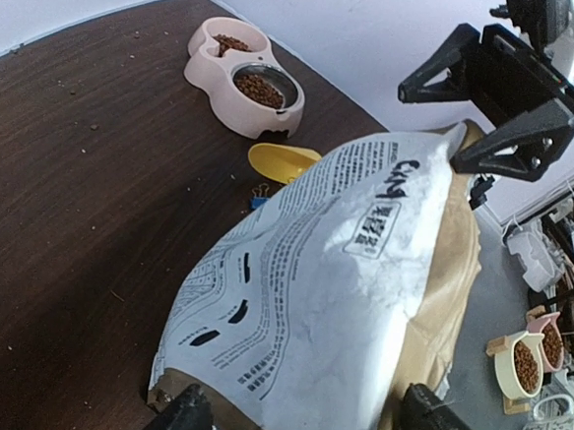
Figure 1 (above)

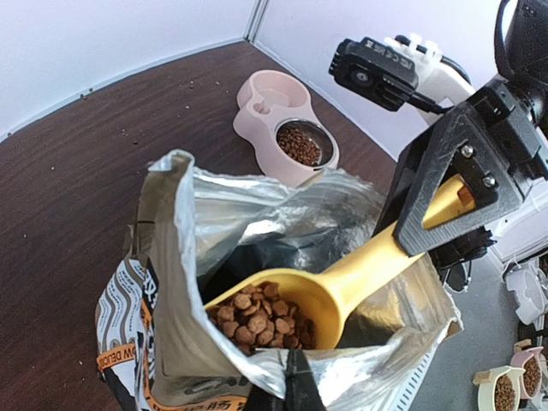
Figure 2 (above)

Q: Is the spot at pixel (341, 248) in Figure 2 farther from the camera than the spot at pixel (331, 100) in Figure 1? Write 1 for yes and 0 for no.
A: 0
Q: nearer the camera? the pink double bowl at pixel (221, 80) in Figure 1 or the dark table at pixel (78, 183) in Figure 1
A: The dark table
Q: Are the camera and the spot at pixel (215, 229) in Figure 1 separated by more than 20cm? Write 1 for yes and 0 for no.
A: 1
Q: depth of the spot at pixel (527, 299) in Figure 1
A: About 62.7cm
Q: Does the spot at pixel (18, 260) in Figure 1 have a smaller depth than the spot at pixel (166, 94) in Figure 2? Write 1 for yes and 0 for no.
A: 1
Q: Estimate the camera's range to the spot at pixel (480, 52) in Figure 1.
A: About 19.7cm
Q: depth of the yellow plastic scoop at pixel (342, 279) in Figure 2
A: About 12.9cm
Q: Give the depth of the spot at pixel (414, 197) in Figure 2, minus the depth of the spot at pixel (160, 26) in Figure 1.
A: -43.8cm
